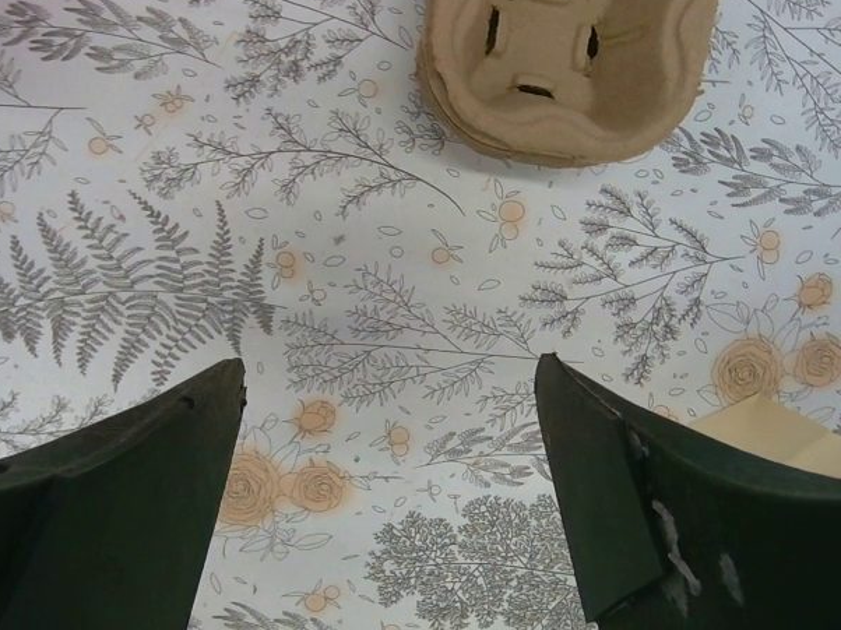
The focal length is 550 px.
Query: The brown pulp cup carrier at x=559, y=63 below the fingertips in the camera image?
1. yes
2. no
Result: 2
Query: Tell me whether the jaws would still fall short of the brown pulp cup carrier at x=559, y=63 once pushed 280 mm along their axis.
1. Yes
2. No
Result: 2
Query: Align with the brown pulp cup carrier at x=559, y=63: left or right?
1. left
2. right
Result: 2
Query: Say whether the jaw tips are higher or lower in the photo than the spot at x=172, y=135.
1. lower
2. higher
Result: 1
